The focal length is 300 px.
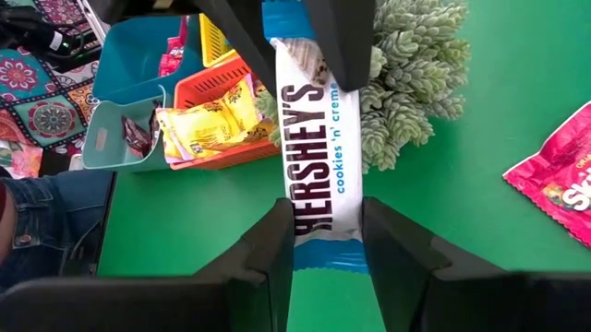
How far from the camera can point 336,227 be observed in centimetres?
10.1

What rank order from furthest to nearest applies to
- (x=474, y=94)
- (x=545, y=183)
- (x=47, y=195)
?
1. (x=47, y=195)
2. (x=474, y=94)
3. (x=545, y=183)

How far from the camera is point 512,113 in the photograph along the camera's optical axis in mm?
242

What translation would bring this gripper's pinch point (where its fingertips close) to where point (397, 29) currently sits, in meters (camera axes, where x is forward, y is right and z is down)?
(0.067, 0.051, -0.098)

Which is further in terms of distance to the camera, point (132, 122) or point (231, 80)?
point (132, 122)

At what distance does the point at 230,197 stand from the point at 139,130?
188 mm

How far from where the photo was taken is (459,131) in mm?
257

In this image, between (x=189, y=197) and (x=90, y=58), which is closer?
(x=189, y=197)

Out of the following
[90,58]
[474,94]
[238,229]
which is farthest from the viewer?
[90,58]

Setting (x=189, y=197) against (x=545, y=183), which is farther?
(x=189, y=197)

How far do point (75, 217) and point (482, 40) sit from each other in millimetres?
824

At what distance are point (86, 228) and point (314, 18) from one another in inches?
30.10

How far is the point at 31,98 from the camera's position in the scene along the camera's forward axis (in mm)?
1777

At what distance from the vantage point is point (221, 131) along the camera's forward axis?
331 millimetres

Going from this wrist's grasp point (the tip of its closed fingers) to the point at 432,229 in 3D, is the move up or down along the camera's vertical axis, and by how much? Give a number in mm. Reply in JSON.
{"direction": "down", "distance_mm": 35}

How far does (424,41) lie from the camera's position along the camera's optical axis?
17.4 centimetres

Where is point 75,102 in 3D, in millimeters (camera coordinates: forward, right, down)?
(1953, -1440, -403)

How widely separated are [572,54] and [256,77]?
0.286 meters

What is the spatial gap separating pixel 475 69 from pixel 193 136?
0.278m

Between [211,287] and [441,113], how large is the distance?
8.24 inches

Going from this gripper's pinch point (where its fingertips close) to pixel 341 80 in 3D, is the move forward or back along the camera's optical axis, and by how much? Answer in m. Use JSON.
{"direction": "back", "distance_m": 0.018}

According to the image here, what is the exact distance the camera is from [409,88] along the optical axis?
0.595ft

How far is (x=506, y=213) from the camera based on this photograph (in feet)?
0.741

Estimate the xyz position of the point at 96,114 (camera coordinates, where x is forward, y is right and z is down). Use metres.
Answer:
(0.424, -0.282, -0.070)

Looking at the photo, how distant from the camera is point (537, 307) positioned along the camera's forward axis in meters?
0.036

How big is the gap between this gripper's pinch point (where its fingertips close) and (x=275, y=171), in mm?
226

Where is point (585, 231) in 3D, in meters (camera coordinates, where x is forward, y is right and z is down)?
(0.200, 0.196, 0.046)
